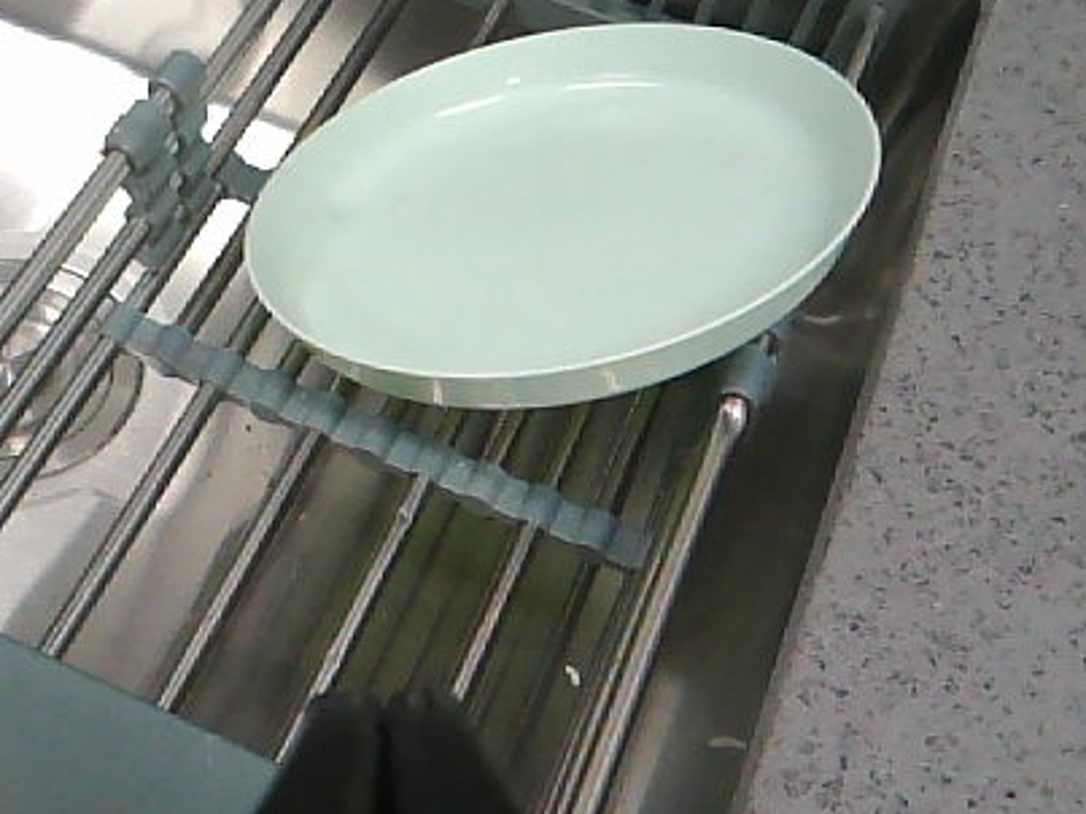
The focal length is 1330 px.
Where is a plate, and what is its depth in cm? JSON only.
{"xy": [561, 216], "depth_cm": 41.3}
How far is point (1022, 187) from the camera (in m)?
0.372
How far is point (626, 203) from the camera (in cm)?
40.9
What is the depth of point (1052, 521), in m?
0.317
